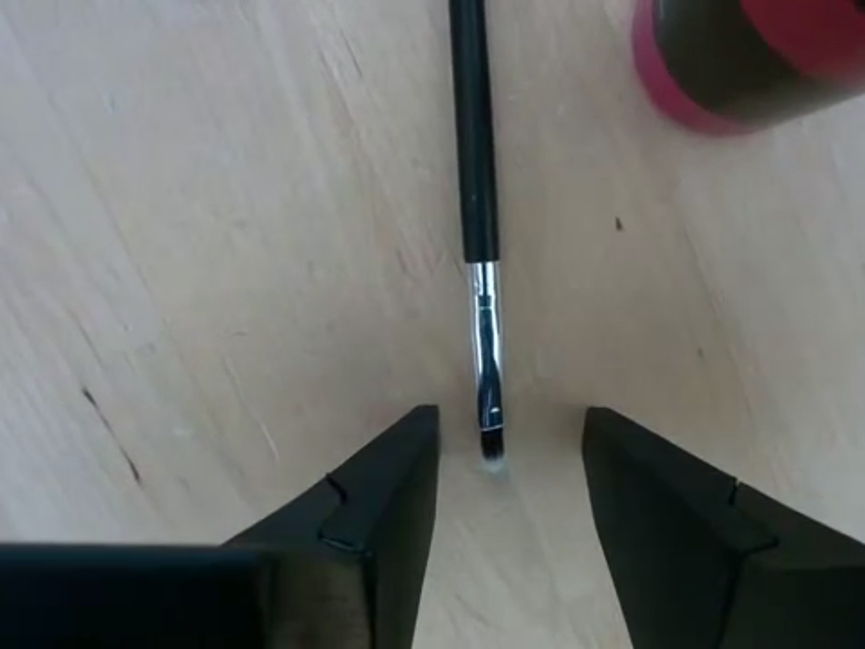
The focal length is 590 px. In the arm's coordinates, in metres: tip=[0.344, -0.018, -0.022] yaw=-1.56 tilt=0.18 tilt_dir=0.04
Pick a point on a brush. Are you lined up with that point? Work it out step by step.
Brush: pixel (478, 215)
Spot straight below the gripper: (509, 432)
Error right in the picture ≈ -0.006 m
Error up in the picture ≈ 0.039 m
Picture right, in the arm's axes = (cos(yaw), sin(yaw)) = (cos(-1.56), sin(-1.56)) = (0.011, -1.000)
Picture up, in the arm's axes = (-sin(yaw), cos(yaw)) = (1.000, 0.011)
Move = error right × picture right + error up × picture up = -0.006 × (0.011, -1.000) + 0.039 × (1.000, 0.011) = (0.039, 0.006) m
New position = tip + move = (0.344, -0.018) + (0.039, 0.006) = (0.383, -0.012) m
Distance to move = √(0.039² + 0.006²) = 0.039 m
Lined up (within 0.02 m)? 0.039 ≥ 0.02, so no
